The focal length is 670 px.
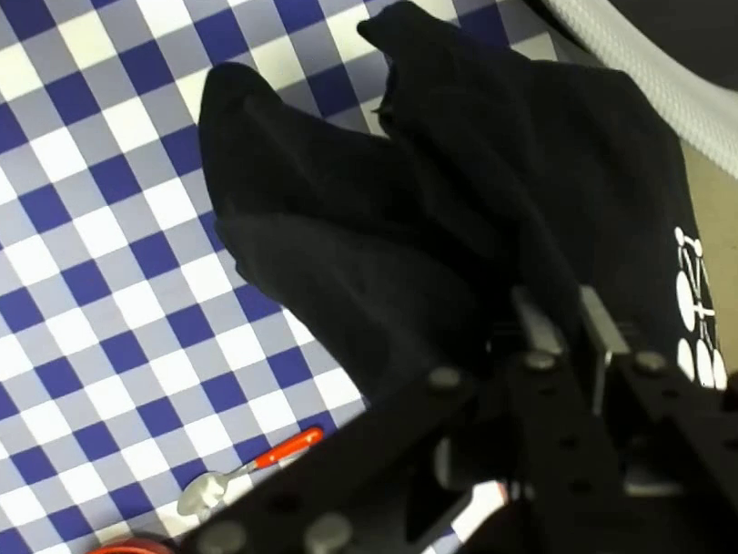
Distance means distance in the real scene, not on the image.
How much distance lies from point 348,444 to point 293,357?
0.676 meters

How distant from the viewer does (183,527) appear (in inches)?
33.32

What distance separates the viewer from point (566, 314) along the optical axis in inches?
6.08

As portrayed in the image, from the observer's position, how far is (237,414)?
0.795m

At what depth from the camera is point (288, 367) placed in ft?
2.544

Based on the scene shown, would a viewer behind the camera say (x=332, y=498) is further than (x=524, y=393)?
No

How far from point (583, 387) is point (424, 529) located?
49 millimetres

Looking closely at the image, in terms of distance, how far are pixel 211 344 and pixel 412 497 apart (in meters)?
0.679

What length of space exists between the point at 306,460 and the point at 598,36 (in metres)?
0.289

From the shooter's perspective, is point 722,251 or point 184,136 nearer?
point 184,136

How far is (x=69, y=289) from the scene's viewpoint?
749 millimetres

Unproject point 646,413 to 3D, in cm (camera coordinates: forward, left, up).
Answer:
(11.2, -4.8, -2.4)

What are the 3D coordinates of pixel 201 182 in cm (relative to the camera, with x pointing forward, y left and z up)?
(70.8, 17.2, 9.8)

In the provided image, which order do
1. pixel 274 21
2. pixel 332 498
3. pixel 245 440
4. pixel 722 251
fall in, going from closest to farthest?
1. pixel 332 498
2. pixel 274 21
3. pixel 245 440
4. pixel 722 251

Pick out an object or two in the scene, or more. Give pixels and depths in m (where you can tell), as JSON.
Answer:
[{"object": "table", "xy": [75, 229], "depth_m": 0.728}, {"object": "cloth", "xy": [429, 202]}, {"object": "red-handled spoon", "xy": [247, 473]}]

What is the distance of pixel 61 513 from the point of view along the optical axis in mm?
841

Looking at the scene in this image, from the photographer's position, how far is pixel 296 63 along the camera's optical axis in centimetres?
66.6

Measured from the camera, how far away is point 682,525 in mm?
88
